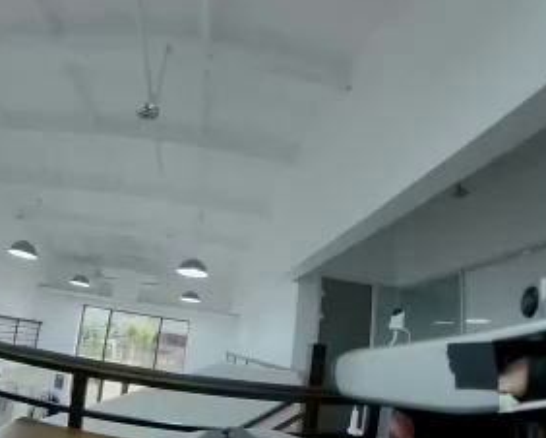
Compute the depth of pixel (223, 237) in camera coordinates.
Approximately 6.233 metres.

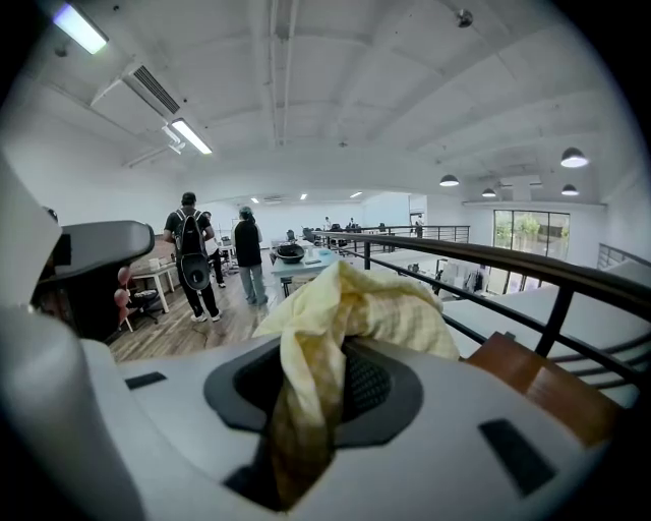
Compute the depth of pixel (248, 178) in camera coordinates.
Approximately 3.442 metres.

